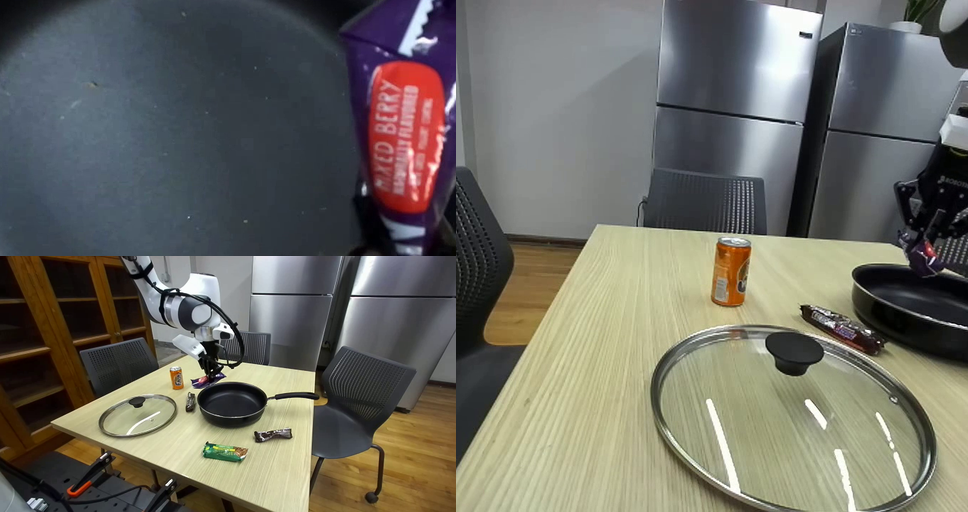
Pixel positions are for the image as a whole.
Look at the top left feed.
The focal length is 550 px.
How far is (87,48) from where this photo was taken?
0.864 ft

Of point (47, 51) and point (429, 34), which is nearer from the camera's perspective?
point (429, 34)

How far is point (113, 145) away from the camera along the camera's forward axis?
28.1cm

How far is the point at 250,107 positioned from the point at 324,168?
5.4 centimetres

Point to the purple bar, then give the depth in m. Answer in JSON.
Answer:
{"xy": [420, 128], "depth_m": 0.127}

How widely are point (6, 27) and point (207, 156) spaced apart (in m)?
0.107

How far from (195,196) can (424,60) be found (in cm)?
18.8

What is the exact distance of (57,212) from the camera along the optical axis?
29.3cm

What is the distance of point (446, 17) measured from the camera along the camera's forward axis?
12.6 centimetres

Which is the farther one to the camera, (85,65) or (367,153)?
(85,65)

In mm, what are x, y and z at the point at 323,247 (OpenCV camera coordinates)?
(55, 70, 309)

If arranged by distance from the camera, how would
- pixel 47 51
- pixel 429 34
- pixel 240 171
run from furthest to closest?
pixel 240 171
pixel 47 51
pixel 429 34

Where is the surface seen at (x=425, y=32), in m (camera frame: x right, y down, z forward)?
(0.046, -0.022, 0.125)

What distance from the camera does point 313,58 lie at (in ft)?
0.885

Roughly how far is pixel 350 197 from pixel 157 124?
4.42 inches

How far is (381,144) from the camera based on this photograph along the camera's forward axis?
132mm

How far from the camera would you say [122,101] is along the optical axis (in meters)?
0.273

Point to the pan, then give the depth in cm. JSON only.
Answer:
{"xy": [148, 149], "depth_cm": 28.4}

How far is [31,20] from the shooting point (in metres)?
0.255
